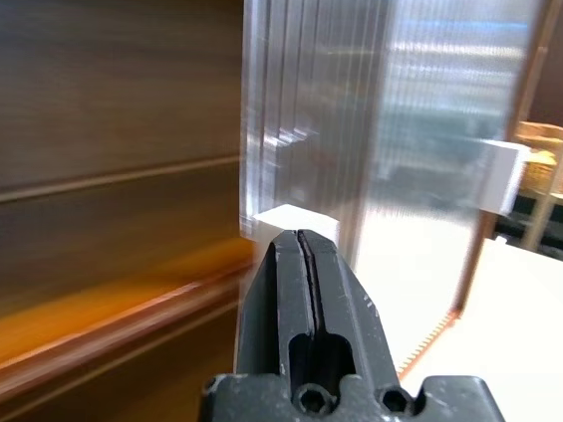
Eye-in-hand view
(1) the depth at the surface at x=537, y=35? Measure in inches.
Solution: The surface at x=537, y=35 sits about 12.1 inches away.
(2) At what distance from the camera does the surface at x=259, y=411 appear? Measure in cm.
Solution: About 5.6 centimetres.
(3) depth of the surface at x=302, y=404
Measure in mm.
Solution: Roughly 60 millimetres from the viewpoint.
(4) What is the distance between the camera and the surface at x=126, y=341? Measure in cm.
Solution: Estimated at 27.5 centimetres.
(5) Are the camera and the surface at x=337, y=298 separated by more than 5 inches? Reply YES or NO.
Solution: NO
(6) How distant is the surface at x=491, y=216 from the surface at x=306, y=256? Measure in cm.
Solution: Around 32.1 centimetres.
